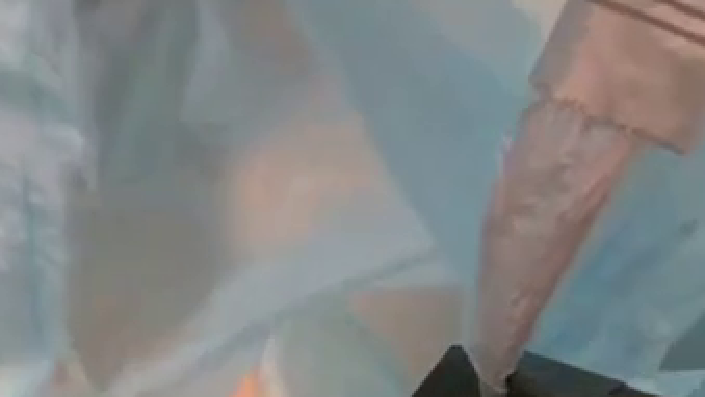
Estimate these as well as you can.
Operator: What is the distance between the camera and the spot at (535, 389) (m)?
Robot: 0.076 m
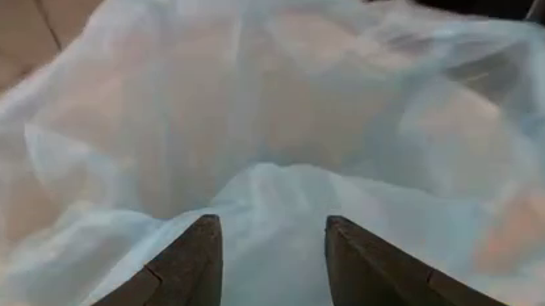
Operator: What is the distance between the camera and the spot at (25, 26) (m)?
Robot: 2.255 m
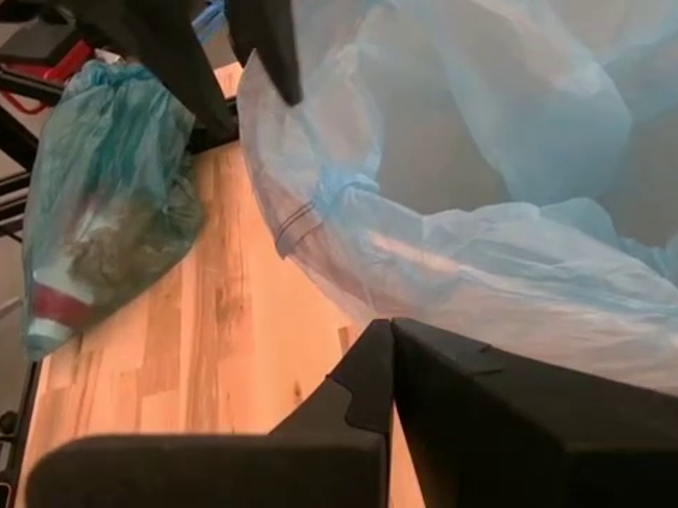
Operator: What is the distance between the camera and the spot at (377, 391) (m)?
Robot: 0.071 m
